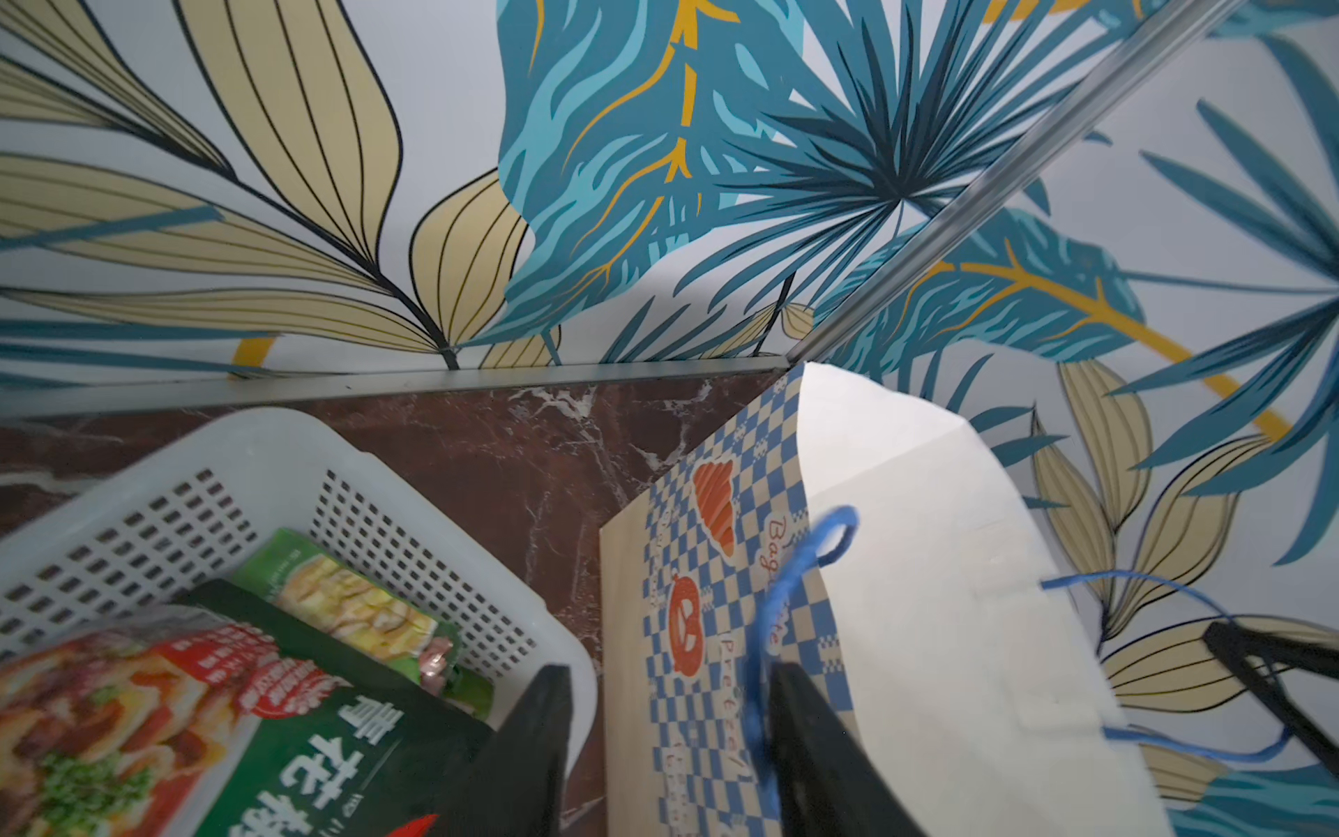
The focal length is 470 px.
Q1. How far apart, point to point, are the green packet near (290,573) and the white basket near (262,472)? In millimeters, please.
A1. roughly 66 millimeters

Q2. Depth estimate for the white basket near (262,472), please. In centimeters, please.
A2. roughly 28.2 centimeters

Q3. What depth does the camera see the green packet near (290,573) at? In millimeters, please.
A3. roughly 302 millimeters

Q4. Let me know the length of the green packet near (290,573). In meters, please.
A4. roughly 0.152 meters

